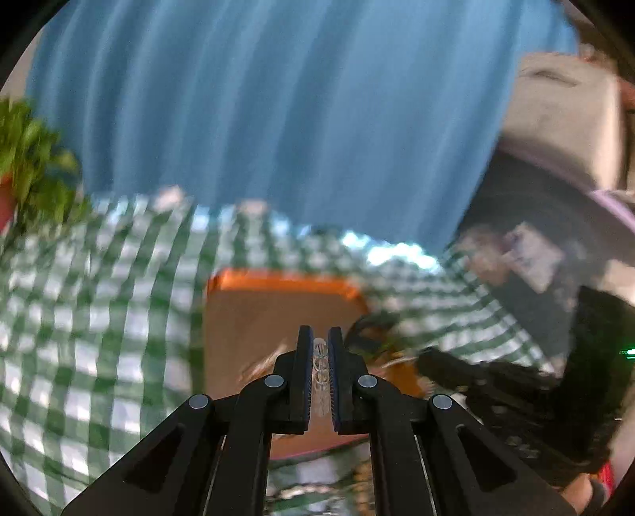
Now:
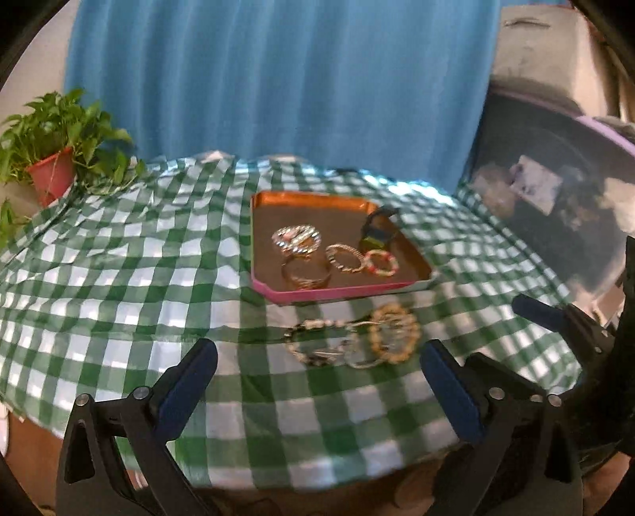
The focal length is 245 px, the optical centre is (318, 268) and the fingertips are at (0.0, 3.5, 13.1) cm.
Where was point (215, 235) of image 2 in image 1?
[159, 351]
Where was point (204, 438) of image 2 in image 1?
out of view
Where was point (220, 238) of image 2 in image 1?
[166, 356]
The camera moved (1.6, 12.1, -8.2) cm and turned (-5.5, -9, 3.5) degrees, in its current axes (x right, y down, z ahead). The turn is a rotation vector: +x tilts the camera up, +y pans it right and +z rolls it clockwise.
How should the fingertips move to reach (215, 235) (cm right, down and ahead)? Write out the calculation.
Same point in image 1: (159, 351)
Lens distortion: too large to triangulate
Depth ≈ 31.7 cm
Right of the camera ≈ -14.3 cm
Down from the camera ≈ -4.6 cm
Offset = (right, down, depth) - fingertips = (-14.3, -4.6, 31.7) - (0.0, 3.5, 13.1) = (-14.3, -8.1, 18.6) cm
Between the fingers? no
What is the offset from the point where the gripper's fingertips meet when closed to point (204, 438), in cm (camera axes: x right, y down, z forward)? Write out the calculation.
Same point in image 1: out of view, so can't triangulate
Depth ≈ 13.9 cm
Right of the camera ≈ -8.7 cm
Down from the camera ≈ 13.1 cm
Offset = (right, down, depth) - fingertips = (-8.7, 13.1, 13.9) - (0.0, 3.5, 13.1) = (-8.7, 9.6, 0.8) cm
Between the fingers? no
